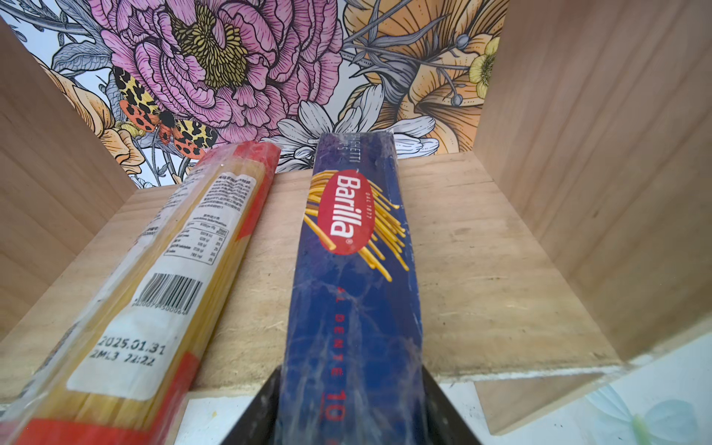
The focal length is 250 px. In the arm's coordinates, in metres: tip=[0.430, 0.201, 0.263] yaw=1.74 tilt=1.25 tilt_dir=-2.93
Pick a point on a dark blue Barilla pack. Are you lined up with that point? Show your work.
Dark blue Barilla pack: pixel (354, 238)
Going straight down, the gripper lands at: (346, 378)
Offset right in the image ≈ 0.006 m
Offset up in the image ≈ 0.047 m
Image right, in the arm's axes = (cos(yaw), sin(yaw)) = (cos(1.74), sin(1.74)) = (-0.168, 0.986)
Image up, in the arm's axes = (-sin(yaw), cos(yaw)) = (-0.986, -0.168)
Move = offset right × image right + offset up × image up = 0.006 × (-0.168, 0.986) + 0.047 × (-0.986, -0.168) = (-0.047, -0.002) m
New position = tip + move = (0.430, 0.201) + (-0.047, -0.002) = (0.383, 0.199) m
Distance to move = √((-0.047)² + (-0.002)²) = 0.047 m
Lined up (within 0.02 m)? 0.047 ≥ 0.02, so no
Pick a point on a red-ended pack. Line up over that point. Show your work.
Red-ended pack: pixel (184, 270)
Going straight down, the gripper lands at: (346, 378)
Offset right in the image ≈ -0.099 m
Offset up in the image ≈ 0.062 m
Image right, in the arm's axes = (cos(yaw), sin(yaw)) = (cos(1.74), sin(1.74)) = (-0.168, 0.986)
Image up, in the arm's axes = (-sin(yaw), cos(yaw)) = (-0.986, -0.168)
Move = offset right × image right + offset up × image up = -0.099 × (-0.168, 0.986) + 0.062 × (-0.986, -0.168) = (-0.044, -0.108) m
New position = tip + move = (0.430, 0.201) + (-0.044, -0.108) = (0.386, 0.093) m
Distance to move = √((-0.044)² + (-0.108)²) = 0.117 m
Lined up already (within 0.02 m)? 0.117 ≥ 0.02, so no
